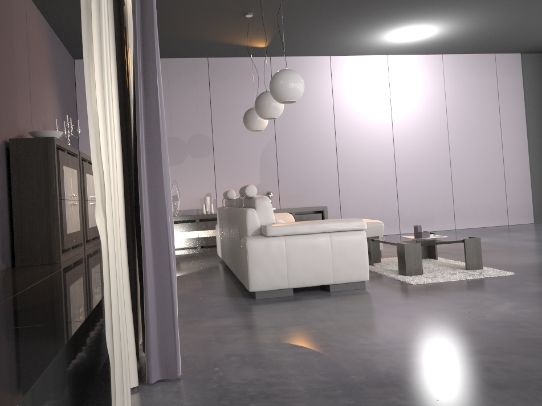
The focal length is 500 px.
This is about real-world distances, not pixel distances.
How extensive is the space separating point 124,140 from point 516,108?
8.35 metres

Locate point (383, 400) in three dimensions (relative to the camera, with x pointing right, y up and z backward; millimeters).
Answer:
(396, -693, -1803)

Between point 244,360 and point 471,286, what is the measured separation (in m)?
2.09

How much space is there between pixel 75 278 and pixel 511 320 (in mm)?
2590

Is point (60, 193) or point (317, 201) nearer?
point (60, 193)

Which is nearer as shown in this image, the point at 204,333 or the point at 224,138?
the point at 204,333

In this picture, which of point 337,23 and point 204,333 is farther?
point 337,23

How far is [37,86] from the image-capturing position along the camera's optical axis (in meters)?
5.34

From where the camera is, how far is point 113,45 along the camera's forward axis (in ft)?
6.67

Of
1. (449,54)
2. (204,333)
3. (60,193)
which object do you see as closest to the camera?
(204,333)

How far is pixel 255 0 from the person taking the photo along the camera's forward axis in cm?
569

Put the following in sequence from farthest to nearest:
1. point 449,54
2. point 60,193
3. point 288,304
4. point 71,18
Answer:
point 449,54
point 71,18
point 60,193
point 288,304

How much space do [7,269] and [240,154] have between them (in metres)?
4.39

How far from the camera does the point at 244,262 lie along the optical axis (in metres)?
3.77

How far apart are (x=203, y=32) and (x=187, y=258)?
303 cm

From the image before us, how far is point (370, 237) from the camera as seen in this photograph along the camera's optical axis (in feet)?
16.7

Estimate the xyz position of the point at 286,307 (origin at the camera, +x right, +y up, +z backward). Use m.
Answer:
(0.10, -0.70, -3.41)

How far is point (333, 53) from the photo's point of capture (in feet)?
26.5

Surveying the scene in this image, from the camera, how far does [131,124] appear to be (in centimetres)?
260

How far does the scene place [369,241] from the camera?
4992mm

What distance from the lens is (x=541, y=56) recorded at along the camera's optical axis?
8.94 metres

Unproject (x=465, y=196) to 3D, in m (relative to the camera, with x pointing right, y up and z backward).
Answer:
(3.31, 0.11, -8.64)

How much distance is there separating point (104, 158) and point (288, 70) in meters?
2.86
